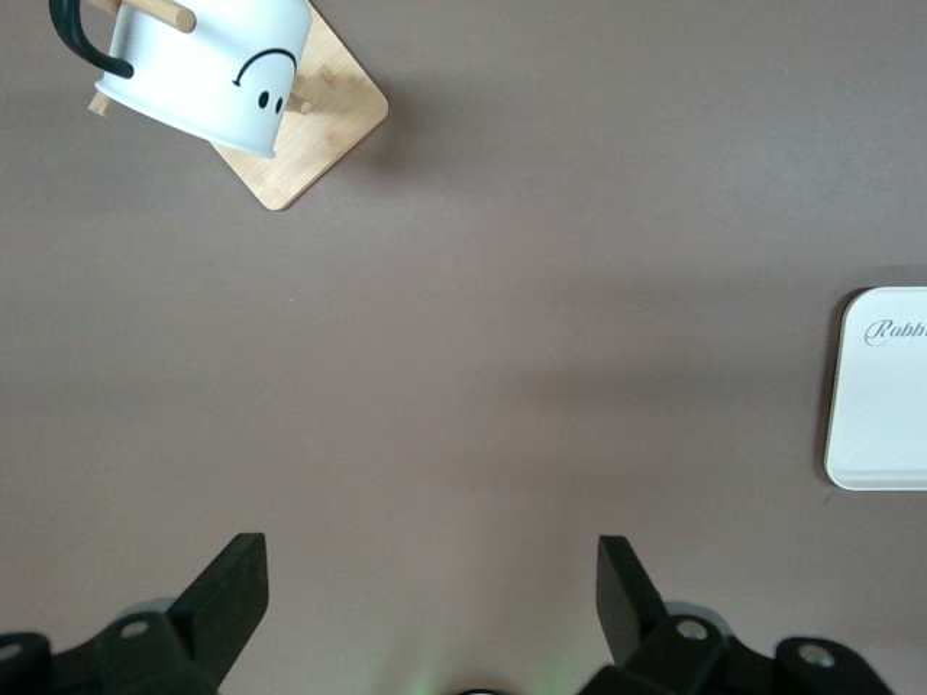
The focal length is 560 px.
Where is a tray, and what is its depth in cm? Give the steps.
Position in the image: (877, 393)
Edges: (874, 288), (874, 490)
Size in the image = 490 - 288 = 202 px
Physical size ≈ 22.1 cm
Depth = focal length × physical size / size in the image = 560 × 22.1 / 202 = 61.3 cm
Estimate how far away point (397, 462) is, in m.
0.62
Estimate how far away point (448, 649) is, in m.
0.67
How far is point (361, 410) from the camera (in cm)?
61.0
